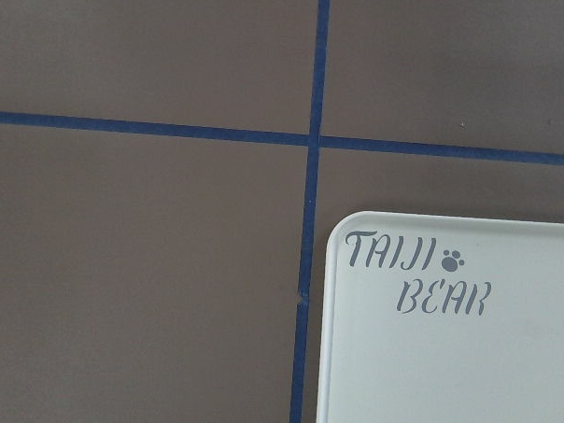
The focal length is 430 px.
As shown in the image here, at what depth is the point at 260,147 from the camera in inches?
14.60

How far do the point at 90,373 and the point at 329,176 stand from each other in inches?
10.32

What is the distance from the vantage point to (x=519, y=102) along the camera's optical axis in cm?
37.9

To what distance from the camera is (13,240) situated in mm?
363

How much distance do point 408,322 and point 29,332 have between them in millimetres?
321

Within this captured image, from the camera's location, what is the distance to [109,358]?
367 millimetres

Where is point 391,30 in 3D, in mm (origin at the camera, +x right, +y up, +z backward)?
(95, 157, -375)

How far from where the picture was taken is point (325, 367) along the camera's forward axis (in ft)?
1.205

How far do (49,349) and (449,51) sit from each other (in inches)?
16.76

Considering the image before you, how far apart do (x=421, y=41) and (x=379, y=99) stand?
0.205 feet

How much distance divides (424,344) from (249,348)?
0.150m

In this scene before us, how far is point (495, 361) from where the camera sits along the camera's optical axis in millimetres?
377

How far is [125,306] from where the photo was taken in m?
0.367

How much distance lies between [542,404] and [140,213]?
386mm

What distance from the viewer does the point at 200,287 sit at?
36.9 cm

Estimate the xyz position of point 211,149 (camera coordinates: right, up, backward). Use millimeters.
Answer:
(-60, 52, -369)

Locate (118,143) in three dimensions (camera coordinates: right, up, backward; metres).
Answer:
(-0.138, 0.058, -0.366)

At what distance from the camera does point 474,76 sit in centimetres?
37.7
